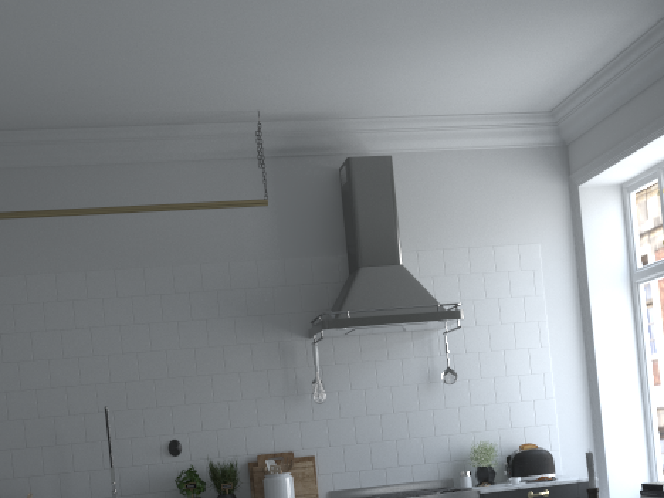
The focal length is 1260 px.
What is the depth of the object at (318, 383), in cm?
758.4
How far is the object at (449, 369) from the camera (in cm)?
781.6
